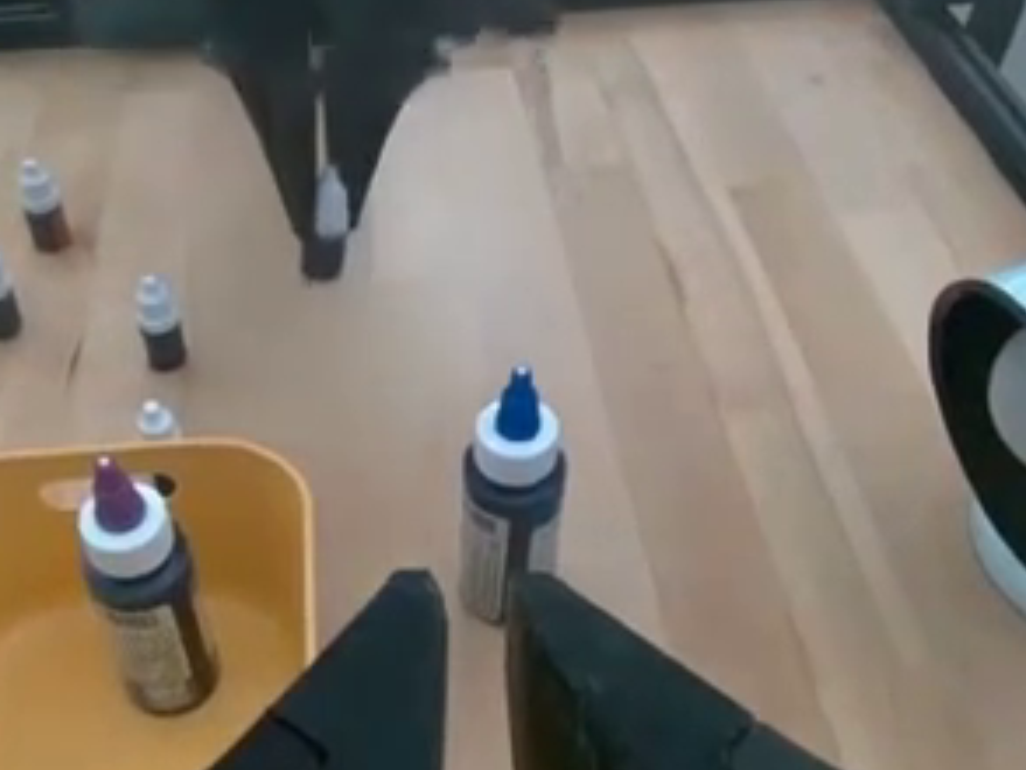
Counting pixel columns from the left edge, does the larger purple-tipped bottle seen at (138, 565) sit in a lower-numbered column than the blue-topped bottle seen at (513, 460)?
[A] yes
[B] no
A
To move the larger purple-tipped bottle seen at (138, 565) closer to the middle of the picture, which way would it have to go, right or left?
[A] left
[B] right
B
